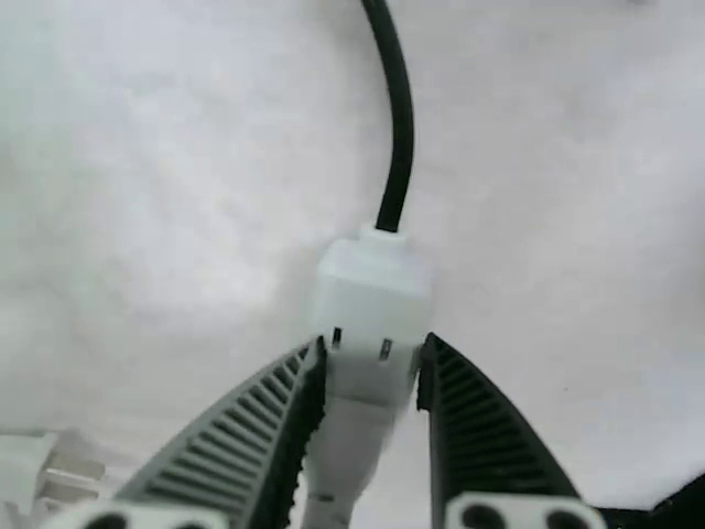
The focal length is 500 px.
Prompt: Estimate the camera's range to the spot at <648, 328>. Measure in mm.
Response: 131 millimetres

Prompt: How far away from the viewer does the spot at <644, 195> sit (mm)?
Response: 108 millimetres

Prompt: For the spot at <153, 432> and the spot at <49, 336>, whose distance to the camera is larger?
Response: the spot at <153, 432>

